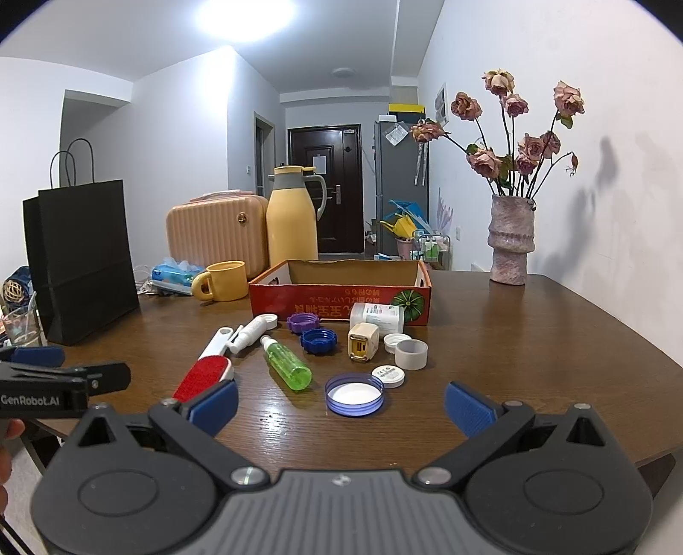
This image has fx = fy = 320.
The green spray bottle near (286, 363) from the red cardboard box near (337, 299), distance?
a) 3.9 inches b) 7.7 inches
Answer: b
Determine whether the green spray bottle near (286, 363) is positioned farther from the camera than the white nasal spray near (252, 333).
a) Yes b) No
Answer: b
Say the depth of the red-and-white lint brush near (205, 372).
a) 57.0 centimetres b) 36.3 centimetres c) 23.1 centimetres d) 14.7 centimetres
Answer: b
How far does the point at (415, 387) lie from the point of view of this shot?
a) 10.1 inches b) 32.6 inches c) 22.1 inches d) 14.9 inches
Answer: d
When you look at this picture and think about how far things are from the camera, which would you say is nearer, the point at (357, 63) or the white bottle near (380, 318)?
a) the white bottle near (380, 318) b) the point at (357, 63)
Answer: a
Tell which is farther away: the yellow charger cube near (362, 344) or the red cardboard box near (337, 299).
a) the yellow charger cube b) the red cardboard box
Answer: b
